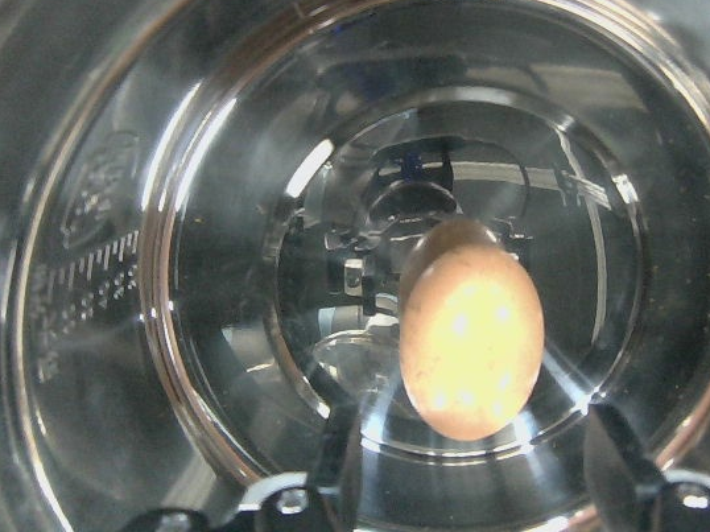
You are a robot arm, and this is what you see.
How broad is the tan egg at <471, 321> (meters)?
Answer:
0.037 m
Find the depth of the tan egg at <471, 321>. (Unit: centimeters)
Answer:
15.3 cm
